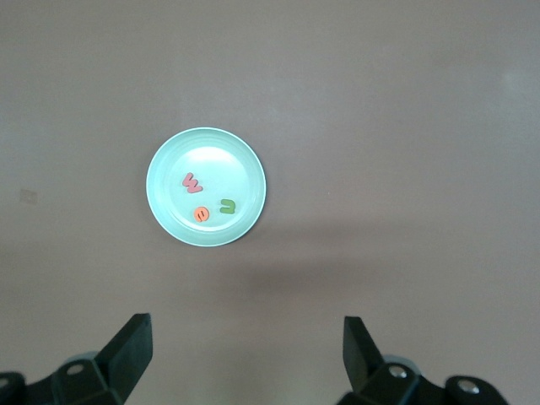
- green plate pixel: x=240, y=164
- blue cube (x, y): Not in frame
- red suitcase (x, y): No red suitcase in view
